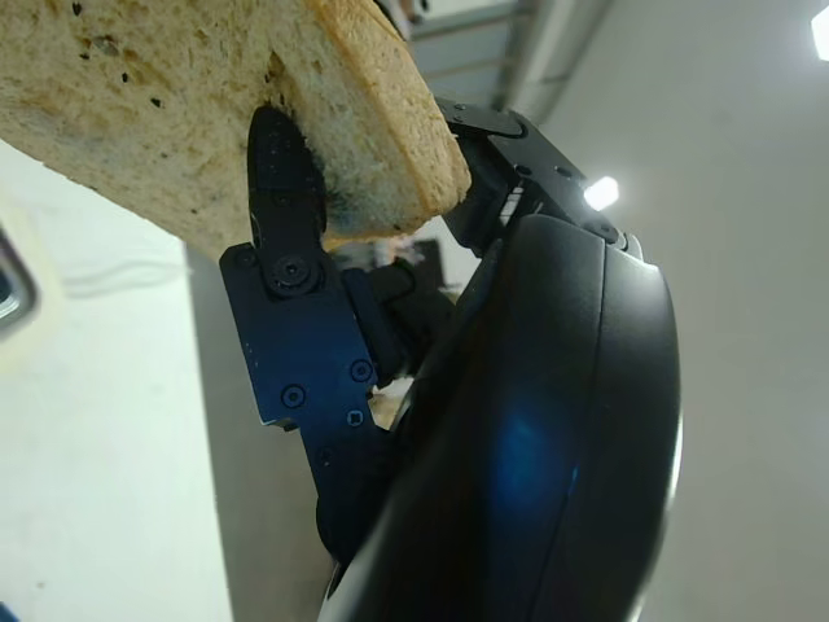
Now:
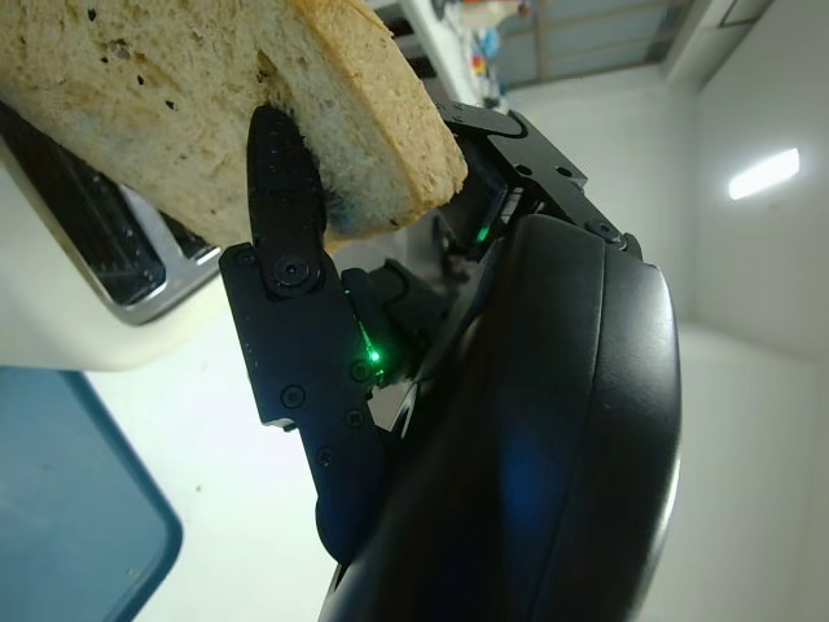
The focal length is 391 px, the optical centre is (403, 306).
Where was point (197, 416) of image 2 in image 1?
[26, 503]
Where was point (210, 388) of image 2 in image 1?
[40, 468]
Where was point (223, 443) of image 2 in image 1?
[64, 530]
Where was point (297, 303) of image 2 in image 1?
on the gripper
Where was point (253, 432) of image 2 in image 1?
[103, 511]
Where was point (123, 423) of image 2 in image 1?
out of view
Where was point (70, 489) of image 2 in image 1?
out of view
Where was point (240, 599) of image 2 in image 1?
out of view
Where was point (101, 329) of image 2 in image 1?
out of view
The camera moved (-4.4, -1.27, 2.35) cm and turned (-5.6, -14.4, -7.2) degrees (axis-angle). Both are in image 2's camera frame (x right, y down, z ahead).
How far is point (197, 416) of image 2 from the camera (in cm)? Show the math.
Match in image 1: (26, 503)
Lens distortion: too large to triangulate
Depth ≈ 38.8 cm
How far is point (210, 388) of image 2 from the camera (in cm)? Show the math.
Match in image 1: (40, 468)
Lens distortion: too large to triangulate
Depth ≈ 40.3 cm
